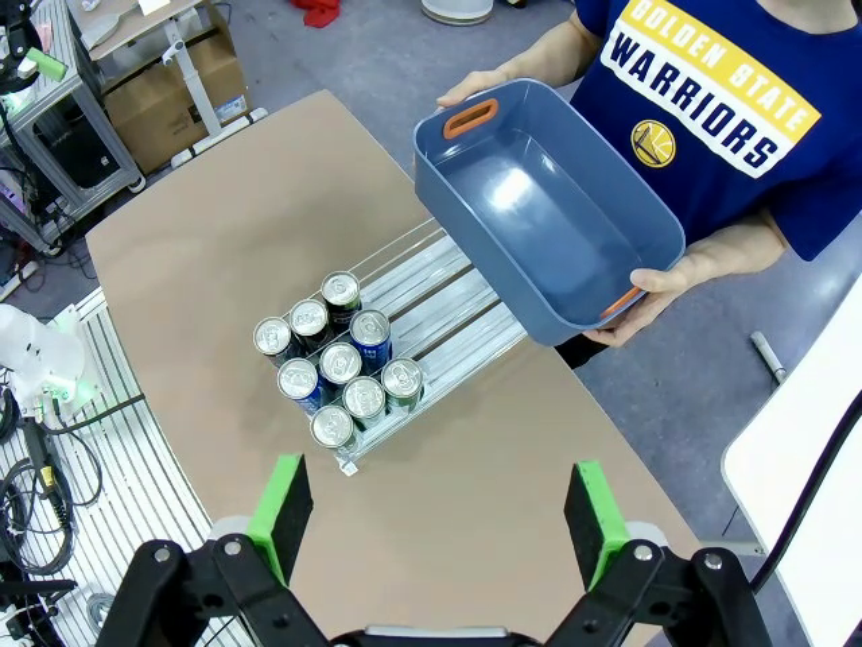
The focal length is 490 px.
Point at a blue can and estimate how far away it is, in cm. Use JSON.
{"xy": [369, 324], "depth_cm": 61.5}
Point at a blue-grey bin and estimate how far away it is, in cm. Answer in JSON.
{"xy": [543, 205], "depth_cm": 58.0}
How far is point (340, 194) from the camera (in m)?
0.84
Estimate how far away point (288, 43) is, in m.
2.12
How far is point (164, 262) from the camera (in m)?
0.79
